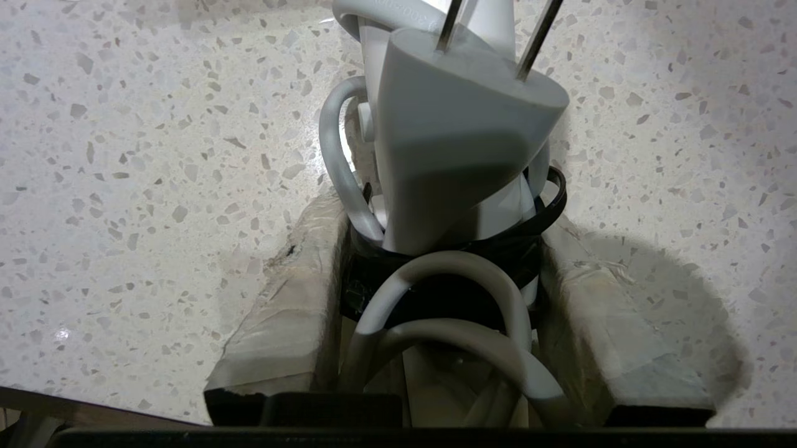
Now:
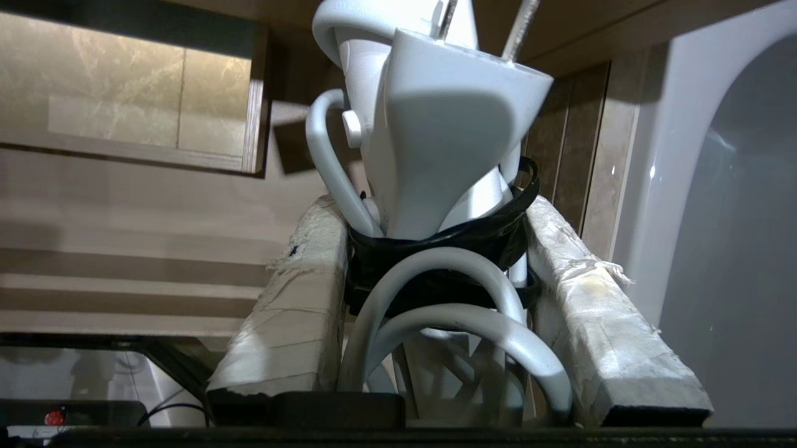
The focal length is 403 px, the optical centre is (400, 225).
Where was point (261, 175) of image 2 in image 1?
hidden
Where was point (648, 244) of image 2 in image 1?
out of view
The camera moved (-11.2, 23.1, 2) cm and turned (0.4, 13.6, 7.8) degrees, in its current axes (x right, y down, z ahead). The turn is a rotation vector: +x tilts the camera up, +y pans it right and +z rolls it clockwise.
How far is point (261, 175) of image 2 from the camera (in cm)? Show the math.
Same point in image 1: hidden, so can't triangulate
Estimated depth ≈ 64.5 cm
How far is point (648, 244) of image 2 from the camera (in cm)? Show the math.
Same point in image 1: out of view, so can't triangulate
Estimated depth ≈ 42.7 cm
